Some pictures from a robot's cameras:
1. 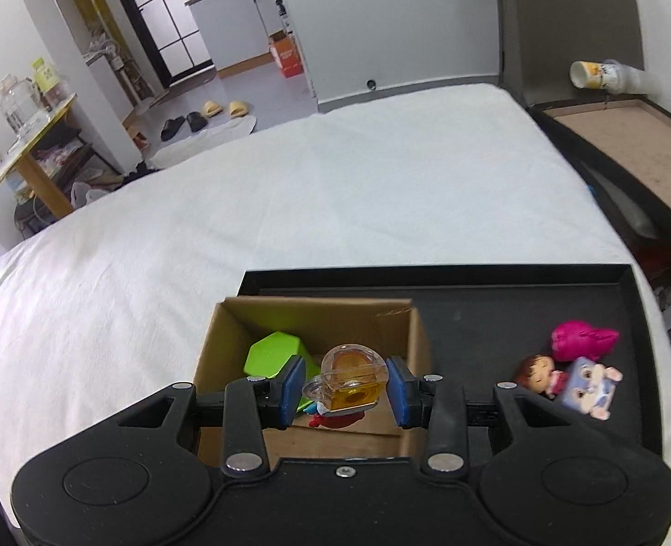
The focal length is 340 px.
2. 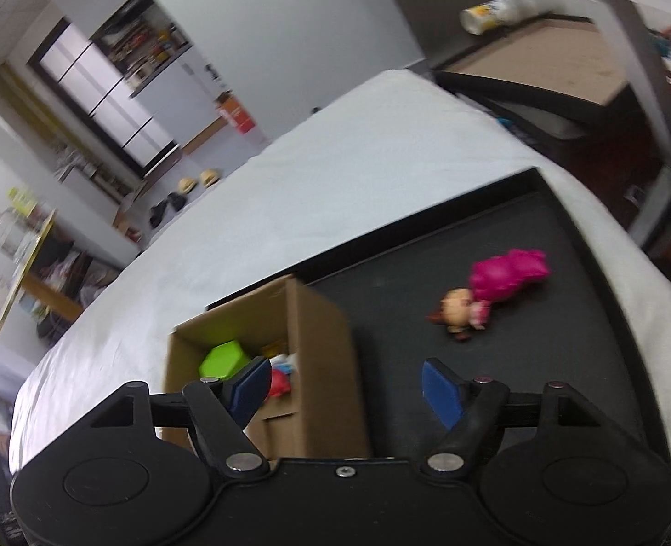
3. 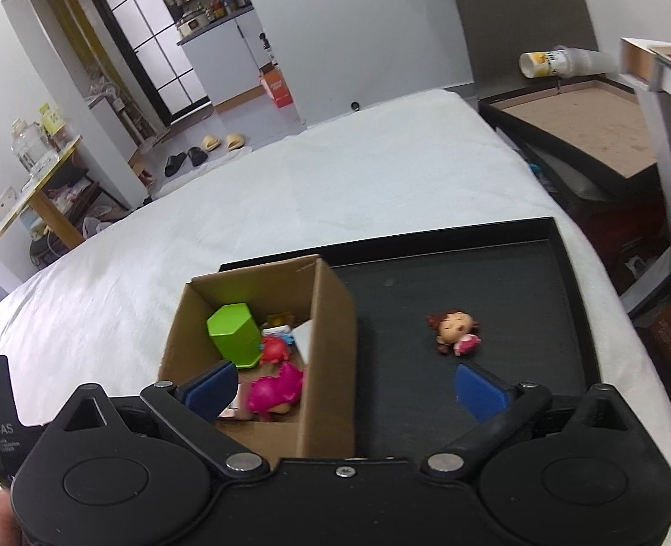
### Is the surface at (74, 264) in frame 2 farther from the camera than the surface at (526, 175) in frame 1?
Yes

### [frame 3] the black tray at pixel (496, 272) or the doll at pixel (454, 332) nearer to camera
The doll

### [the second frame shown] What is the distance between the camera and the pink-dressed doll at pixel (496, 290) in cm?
23.1 centimetres

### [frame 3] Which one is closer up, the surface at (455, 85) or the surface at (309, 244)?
The surface at (309, 244)

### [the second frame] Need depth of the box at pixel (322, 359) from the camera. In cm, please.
22.6 centimetres

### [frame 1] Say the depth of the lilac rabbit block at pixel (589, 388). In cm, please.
19.2 centimetres

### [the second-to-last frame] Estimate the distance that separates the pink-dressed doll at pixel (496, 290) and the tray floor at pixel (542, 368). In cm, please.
6.8 centimetres

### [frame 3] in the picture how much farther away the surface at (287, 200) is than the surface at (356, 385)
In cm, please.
22.6 centimetres

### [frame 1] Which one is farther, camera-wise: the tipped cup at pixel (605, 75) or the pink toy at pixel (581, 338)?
The tipped cup

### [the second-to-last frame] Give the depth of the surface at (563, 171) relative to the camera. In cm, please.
28.0 centimetres

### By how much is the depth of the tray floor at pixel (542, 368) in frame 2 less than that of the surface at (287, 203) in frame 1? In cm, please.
24.2 centimetres

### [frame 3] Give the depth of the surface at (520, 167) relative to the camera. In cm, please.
39.5 centimetres

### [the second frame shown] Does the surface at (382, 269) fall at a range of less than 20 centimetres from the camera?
No

